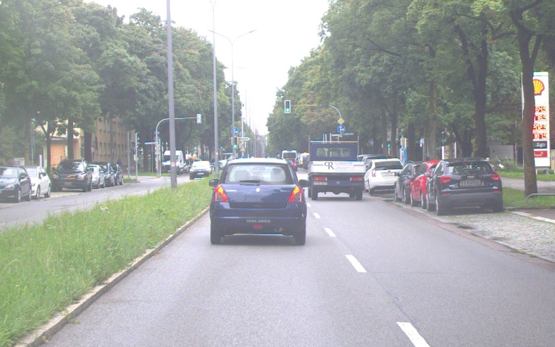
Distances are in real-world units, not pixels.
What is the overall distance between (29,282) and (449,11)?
30465 mm

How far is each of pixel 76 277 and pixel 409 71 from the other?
179ft

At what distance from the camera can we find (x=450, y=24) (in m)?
41.2

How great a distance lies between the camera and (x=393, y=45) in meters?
60.3

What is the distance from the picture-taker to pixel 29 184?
5404 cm

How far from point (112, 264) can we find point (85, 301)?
5.72ft

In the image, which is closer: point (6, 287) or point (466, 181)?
point (6, 287)

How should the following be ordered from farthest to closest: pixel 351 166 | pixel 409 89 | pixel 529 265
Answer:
pixel 409 89
pixel 351 166
pixel 529 265

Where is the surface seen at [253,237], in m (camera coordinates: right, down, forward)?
(-0.41, 1.09, 23.18)

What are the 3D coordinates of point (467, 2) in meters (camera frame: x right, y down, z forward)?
(5.69, -5.08, 40.77)

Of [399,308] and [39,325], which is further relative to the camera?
[399,308]

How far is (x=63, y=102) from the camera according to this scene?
248 ft

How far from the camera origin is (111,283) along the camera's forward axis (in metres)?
15.1

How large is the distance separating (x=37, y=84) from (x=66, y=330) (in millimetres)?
61083

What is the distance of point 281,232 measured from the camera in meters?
23.3

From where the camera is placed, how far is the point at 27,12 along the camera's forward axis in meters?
48.1

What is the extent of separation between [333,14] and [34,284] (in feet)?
163

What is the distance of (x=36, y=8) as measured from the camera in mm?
51494

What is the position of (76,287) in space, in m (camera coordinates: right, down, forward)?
(-1.94, 1.09, 13.14)

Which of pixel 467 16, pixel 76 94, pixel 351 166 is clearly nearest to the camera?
pixel 467 16

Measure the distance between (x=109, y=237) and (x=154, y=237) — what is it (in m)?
3.61

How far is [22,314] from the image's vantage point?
10.3m

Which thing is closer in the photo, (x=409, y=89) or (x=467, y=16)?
(x=467, y=16)
